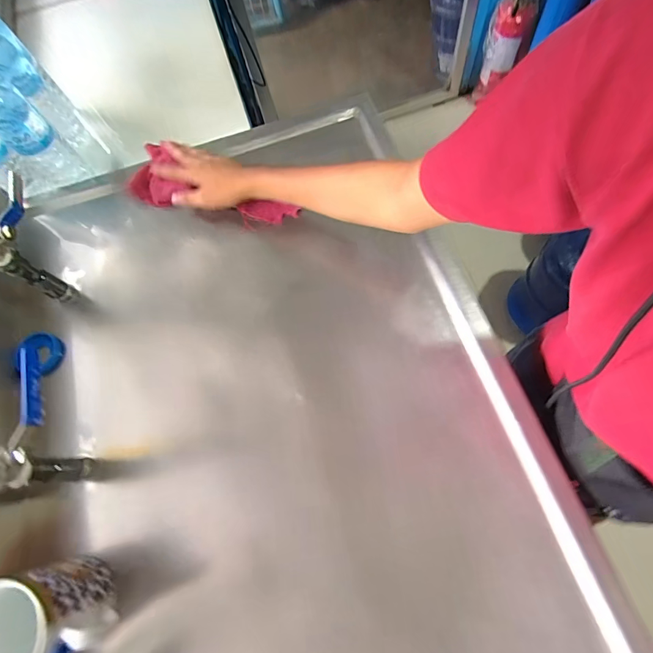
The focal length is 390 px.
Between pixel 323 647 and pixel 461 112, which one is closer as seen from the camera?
pixel 323 647

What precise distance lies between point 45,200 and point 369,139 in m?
0.520

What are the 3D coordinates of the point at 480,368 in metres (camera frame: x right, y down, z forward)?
(0.195, 0.052, 0.473)

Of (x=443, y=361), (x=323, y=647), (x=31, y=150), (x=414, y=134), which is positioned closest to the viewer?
(x=323, y=647)

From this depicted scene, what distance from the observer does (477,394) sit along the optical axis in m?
0.468

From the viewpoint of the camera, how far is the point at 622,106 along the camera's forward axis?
0.574 feet

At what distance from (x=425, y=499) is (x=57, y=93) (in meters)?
0.842

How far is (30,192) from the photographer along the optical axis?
62.1cm

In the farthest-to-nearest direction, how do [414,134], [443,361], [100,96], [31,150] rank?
1. [414,134]
2. [100,96]
3. [31,150]
4. [443,361]

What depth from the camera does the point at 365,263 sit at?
1.817ft

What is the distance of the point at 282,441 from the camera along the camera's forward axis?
48.4cm

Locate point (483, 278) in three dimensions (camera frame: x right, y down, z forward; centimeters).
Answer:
(58.1, -17.7, 137.5)

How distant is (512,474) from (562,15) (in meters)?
1.477

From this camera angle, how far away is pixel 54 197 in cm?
63.2

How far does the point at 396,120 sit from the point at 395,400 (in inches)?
60.11

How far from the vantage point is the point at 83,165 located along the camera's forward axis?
647mm

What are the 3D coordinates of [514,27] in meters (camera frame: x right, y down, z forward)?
(0.668, -1.058, 1.308)

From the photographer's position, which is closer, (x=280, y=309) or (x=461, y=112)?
(x=280, y=309)

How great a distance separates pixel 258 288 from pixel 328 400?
7.40 inches

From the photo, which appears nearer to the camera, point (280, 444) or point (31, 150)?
point (280, 444)

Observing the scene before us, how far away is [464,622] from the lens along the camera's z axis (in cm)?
39.0

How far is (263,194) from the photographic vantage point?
1.730ft

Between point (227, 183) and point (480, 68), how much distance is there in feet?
5.091
